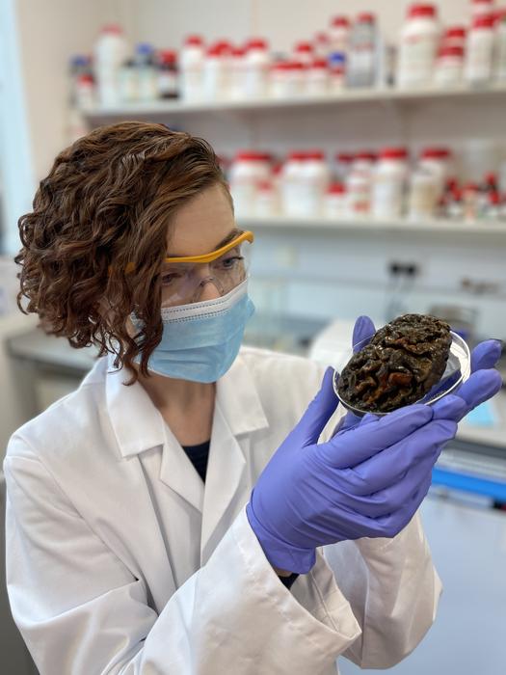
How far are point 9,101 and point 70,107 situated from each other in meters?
0.28

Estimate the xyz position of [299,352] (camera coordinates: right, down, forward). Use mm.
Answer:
(194, 63, 2174)

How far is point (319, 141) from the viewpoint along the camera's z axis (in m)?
2.36

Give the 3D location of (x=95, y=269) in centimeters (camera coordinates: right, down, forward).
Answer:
(-23, -10, 76)

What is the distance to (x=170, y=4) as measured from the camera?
2.55m

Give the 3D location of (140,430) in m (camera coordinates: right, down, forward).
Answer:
(-0.20, 0.16, 0.90)

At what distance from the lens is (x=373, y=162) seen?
212 cm

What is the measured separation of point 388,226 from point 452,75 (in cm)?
54

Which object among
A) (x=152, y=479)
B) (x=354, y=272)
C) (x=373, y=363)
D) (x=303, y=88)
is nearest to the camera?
(x=373, y=363)

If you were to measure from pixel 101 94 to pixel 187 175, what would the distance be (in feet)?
6.61

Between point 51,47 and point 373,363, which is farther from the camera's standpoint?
point 51,47

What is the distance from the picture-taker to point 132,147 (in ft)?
2.49

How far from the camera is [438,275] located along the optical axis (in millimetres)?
2285

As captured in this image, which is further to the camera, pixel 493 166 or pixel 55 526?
pixel 493 166

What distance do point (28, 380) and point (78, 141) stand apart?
2004 millimetres

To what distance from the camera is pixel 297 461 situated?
69cm

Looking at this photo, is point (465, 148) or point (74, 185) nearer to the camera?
point (74, 185)

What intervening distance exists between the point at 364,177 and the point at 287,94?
0.44m

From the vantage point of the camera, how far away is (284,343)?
7.43 feet

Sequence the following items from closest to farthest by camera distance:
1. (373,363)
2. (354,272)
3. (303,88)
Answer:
(373,363) → (303,88) → (354,272)

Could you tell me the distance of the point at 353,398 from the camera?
0.72 m

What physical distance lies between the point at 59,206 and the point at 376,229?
1778 mm

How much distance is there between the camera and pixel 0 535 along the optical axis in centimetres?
110
